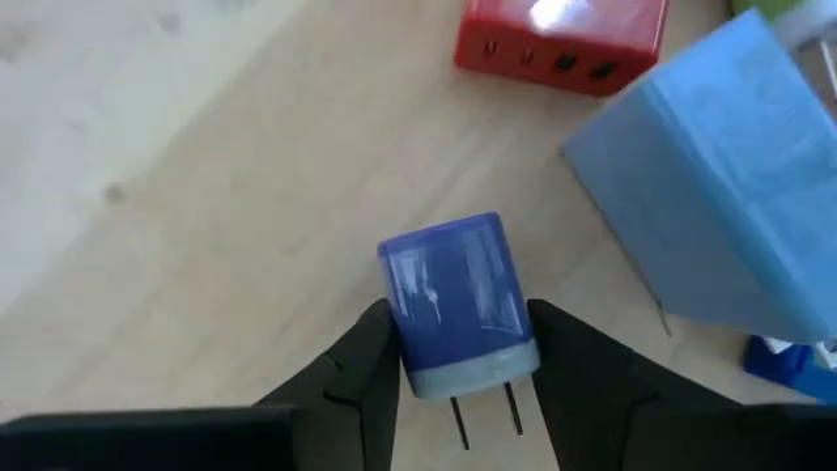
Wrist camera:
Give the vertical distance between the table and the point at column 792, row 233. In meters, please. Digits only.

0.051

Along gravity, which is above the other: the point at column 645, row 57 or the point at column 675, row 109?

point at column 675, row 109

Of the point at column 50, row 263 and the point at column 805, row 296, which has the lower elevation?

point at column 50, row 263

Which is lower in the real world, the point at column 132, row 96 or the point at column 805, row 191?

point at column 132, row 96

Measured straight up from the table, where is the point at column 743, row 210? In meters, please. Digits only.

0.051

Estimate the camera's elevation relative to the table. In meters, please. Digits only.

0.121

